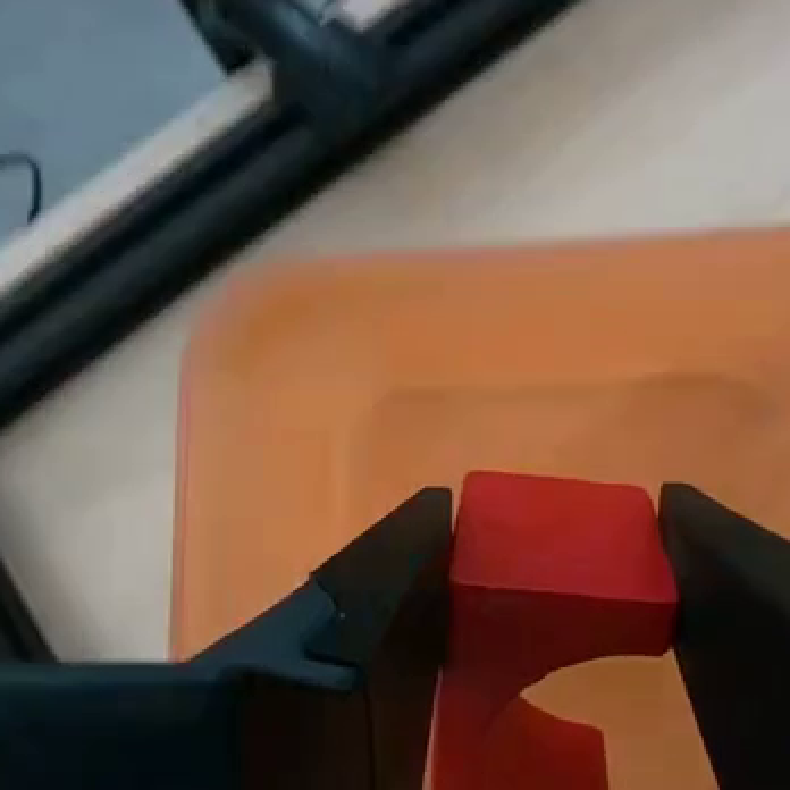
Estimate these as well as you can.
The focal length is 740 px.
From the look of it, the red block is 89 mm from the camera.
